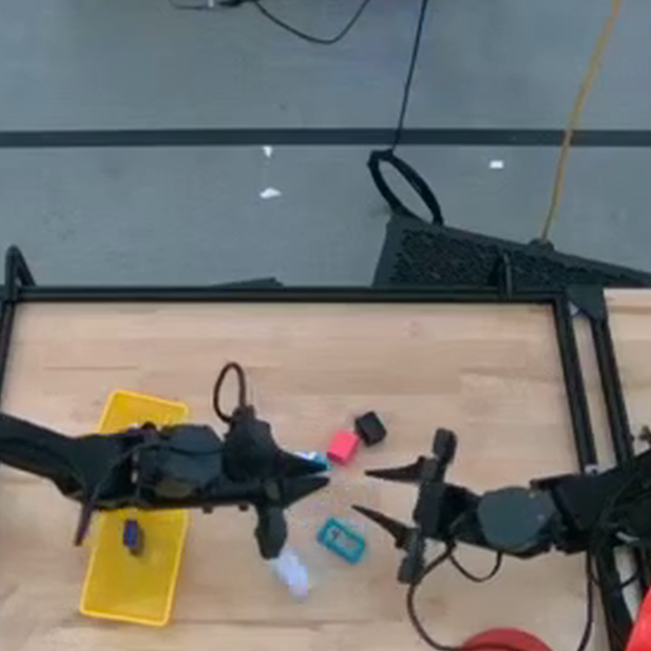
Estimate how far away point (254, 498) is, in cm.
83.0
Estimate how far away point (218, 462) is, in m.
0.815
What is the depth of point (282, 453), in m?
0.859
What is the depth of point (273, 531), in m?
0.775
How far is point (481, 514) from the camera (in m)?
0.828
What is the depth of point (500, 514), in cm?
75.2
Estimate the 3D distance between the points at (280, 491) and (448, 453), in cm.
19.9
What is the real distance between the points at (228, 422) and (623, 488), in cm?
41.5
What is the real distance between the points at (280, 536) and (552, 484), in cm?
31.1
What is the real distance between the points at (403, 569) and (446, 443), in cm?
14.9
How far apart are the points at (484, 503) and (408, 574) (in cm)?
11.5
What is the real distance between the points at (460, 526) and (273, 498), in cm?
20.7
